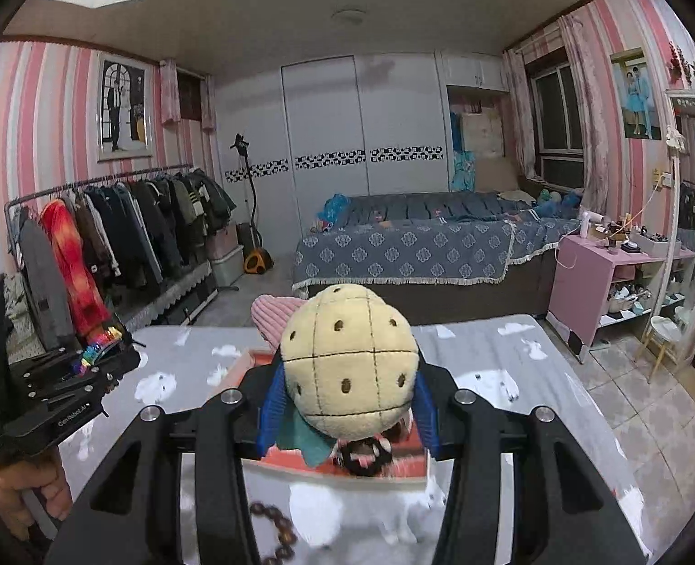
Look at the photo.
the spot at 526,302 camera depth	1.625 metres
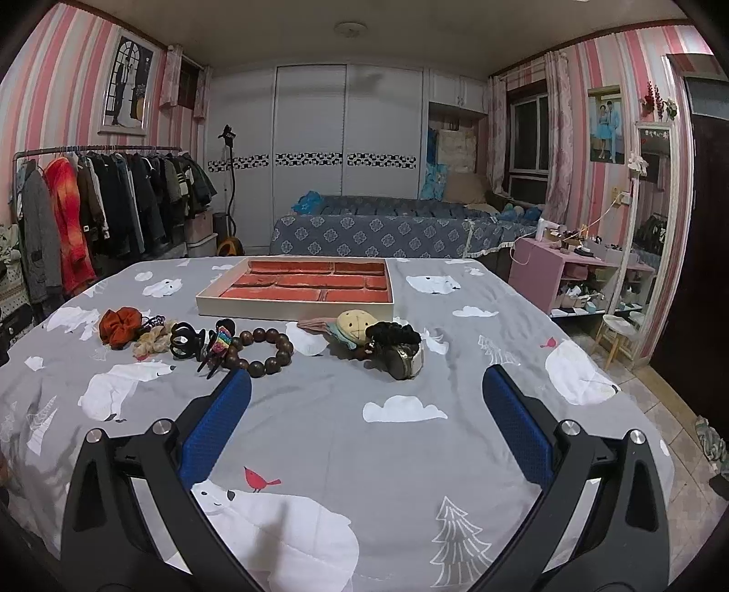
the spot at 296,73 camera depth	2.844 metres
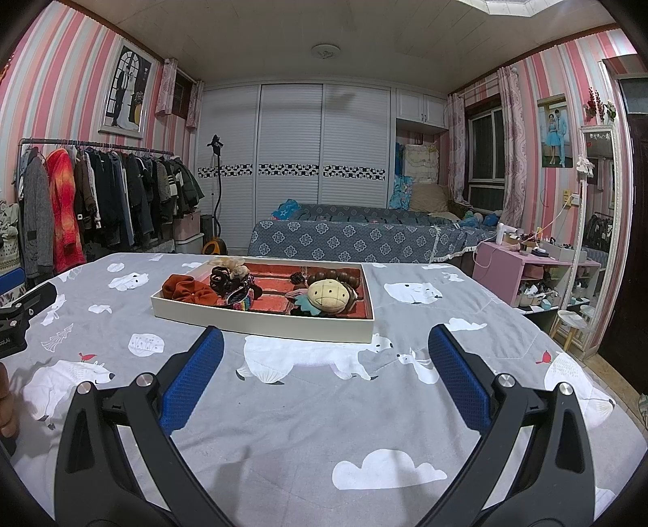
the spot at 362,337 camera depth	0.300 metres
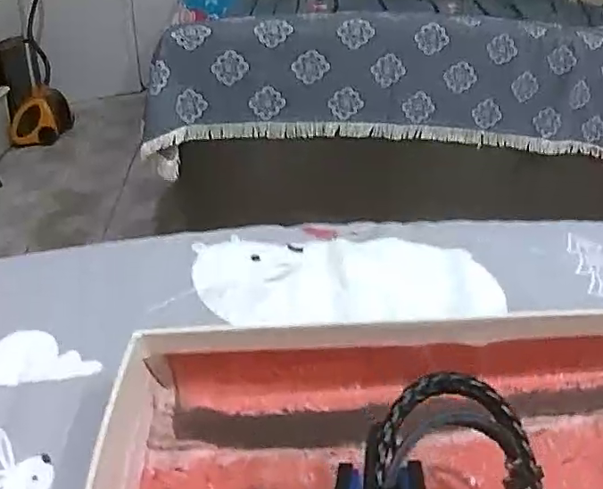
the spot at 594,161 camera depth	1.396 metres
